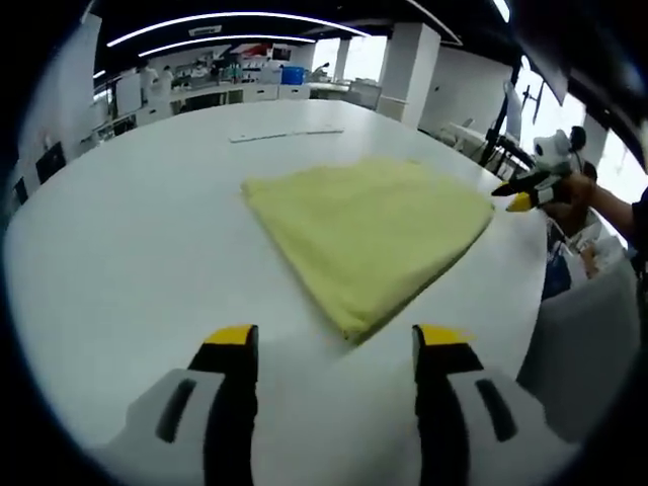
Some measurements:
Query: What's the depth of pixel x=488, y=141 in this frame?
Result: 70.9 cm
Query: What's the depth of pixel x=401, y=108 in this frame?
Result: 339.0 cm
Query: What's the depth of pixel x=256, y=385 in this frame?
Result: 11.1 cm
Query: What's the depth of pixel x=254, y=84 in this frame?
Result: 197.9 cm
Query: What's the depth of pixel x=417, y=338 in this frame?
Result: 9.5 cm
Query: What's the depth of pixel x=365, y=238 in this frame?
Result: 22.7 cm
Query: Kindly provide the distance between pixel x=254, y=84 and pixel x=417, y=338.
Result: 288.3 cm
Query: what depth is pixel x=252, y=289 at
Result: 16.5 cm
